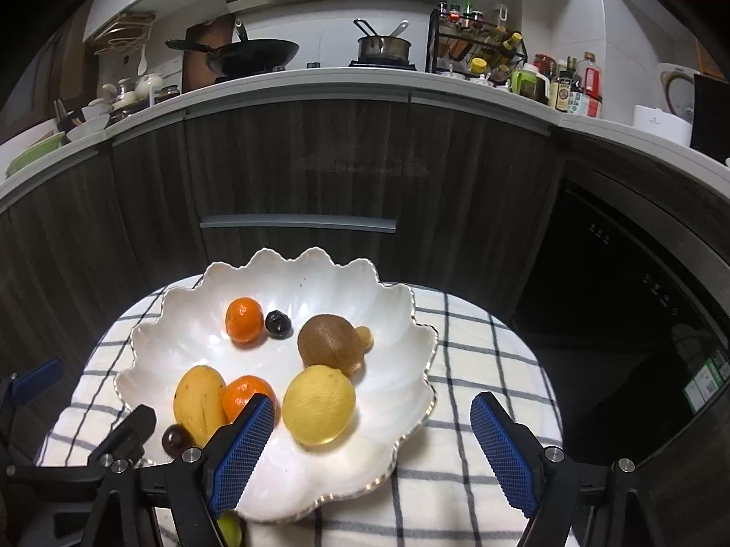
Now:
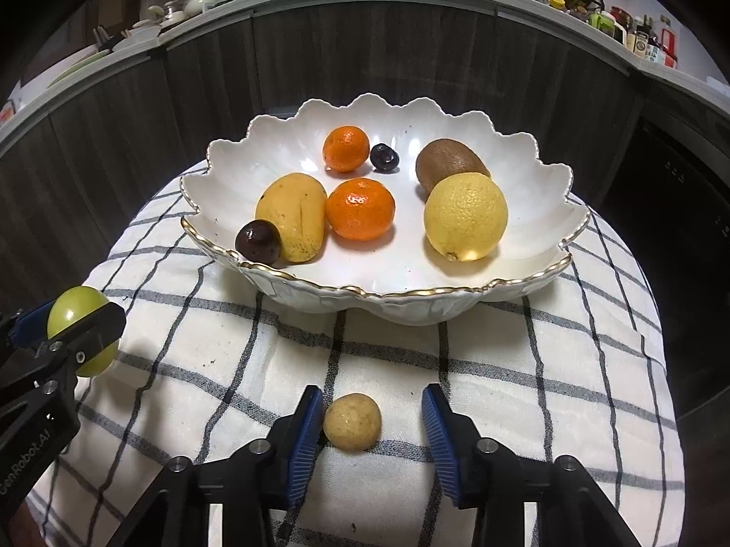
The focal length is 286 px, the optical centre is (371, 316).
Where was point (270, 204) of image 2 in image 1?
[181, 408]
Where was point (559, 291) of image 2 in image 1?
[431, 444]
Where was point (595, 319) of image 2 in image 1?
[469, 462]
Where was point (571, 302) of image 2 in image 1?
[443, 453]
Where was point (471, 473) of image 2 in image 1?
on the gripper
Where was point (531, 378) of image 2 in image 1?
[391, 529]
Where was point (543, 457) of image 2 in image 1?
out of view
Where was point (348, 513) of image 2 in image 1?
out of view
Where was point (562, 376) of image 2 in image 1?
[422, 524]
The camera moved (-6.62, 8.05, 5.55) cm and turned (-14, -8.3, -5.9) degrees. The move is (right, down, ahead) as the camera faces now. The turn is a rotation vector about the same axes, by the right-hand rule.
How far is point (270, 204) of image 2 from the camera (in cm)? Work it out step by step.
Same point in image 1: (181, 408)
Lens distortion: too large to triangulate
Depth by eye: about 16.5 cm
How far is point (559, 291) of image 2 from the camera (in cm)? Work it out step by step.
Same point in image 1: (431, 444)
Lens distortion: too large to triangulate
Depth by eye: about 18.4 cm
